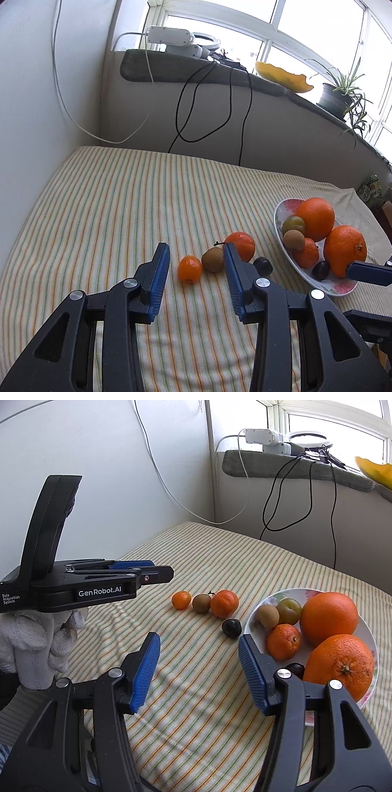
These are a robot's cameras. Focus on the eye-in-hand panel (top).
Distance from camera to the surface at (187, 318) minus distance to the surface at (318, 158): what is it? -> -0.421 metres
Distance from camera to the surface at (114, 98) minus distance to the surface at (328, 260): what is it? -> 0.187 metres
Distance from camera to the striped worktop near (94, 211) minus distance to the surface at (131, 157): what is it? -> -0.102 metres
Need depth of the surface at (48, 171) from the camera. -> 0.217 metres
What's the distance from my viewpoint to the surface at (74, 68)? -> 0.206 metres
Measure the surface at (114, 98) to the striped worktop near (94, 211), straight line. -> 0.321 metres
